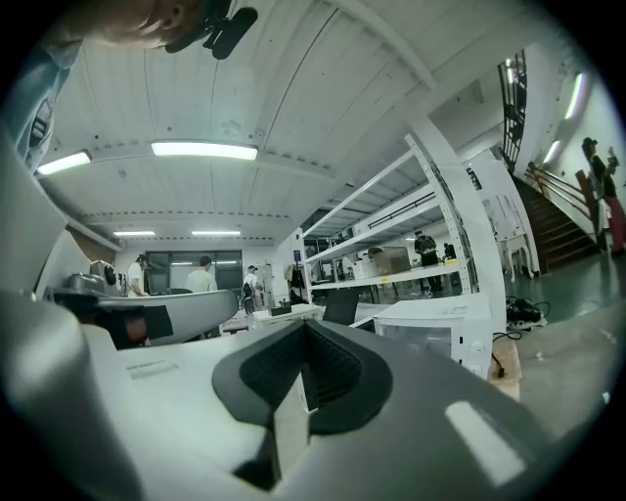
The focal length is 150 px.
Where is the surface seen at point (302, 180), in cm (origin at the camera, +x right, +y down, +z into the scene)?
(-15.2, -124.3, 258.5)

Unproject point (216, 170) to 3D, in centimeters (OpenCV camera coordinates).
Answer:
(-145.2, -118.7, 189.6)

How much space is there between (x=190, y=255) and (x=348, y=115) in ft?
18.852

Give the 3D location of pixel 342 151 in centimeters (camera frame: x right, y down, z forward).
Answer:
(48.6, -147.3, 199.0)

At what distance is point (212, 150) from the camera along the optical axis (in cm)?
120.0

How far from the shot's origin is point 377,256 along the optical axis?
146.9cm

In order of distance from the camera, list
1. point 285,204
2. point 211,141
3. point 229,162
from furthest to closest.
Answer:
point 285,204 → point 229,162 → point 211,141

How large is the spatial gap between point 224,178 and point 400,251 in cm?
272.1

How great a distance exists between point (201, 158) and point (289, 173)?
1385 mm

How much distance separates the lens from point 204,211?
2856mm

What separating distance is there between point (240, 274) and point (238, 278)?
0.501 ft

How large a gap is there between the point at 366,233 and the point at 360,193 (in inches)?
15.50

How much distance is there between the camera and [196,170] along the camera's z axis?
176.4 cm

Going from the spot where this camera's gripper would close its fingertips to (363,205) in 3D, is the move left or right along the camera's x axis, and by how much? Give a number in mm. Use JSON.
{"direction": "right", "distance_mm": 621}

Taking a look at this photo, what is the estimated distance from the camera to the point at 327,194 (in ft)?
9.025

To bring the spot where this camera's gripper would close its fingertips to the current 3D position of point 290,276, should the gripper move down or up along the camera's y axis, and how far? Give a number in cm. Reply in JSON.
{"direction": "down", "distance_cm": 96.4}

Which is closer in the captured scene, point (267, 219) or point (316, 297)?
point (267, 219)

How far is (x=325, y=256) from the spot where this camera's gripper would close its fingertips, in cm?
194.4

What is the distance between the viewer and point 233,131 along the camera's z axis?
42.13 inches

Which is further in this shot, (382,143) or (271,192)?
(271,192)

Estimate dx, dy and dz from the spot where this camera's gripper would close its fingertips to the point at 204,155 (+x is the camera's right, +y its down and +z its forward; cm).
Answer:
(-112.8, -104.5, 111.7)

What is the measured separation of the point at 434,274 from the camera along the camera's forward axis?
2.502 ft

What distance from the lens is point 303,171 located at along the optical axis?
2076mm

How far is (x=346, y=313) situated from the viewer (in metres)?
1.132

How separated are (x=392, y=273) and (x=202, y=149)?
2.263m

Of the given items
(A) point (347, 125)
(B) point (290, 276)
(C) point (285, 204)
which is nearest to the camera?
(A) point (347, 125)

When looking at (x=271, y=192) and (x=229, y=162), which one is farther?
(x=271, y=192)
